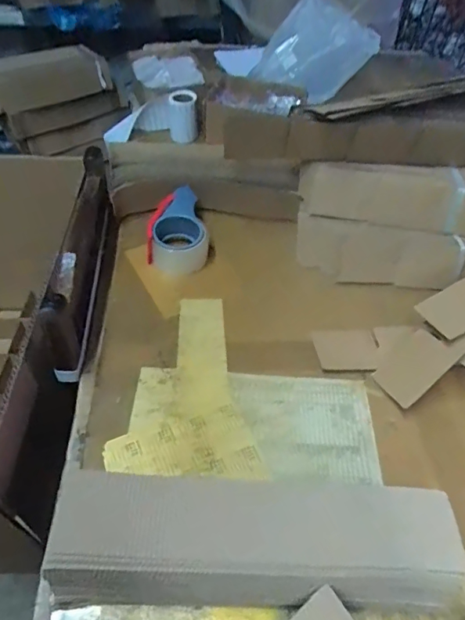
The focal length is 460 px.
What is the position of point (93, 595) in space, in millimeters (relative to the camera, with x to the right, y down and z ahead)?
(-128, 263, 425)

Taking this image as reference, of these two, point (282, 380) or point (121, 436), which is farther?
point (282, 380)

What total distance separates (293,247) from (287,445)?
35.6 centimetres

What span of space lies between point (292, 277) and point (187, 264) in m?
0.17

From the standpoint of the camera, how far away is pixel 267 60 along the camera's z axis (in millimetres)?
1042

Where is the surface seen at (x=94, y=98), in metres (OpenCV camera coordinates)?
(-0.380, -0.582, 1.266)

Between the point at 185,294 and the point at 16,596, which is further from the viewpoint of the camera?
the point at 16,596

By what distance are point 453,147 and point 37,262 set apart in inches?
43.05

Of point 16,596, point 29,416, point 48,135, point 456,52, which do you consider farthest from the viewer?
point 456,52

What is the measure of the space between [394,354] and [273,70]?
2.444ft

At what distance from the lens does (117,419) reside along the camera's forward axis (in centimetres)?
56.5

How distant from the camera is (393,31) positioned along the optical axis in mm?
1309

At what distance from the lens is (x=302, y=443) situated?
558 millimetres

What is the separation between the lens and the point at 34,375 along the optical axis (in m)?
0.59

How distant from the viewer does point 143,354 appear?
2.086ft

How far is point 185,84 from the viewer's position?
984 millimetres

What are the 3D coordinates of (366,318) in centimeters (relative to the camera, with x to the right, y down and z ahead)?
(20.2, 1.2, 69.2)

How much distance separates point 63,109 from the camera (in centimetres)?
123.0

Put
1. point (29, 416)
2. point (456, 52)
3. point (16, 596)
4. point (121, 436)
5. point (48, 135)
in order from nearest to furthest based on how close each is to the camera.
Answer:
point (121, 436) → point (29, 416) → point (16, 596) → point (48, 135) → point (456, 52)

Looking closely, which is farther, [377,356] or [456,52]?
[456,52]

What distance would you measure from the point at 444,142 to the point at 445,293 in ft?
0.76

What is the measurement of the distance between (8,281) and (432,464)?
4.035 feet

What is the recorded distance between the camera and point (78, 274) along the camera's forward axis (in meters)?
0.64
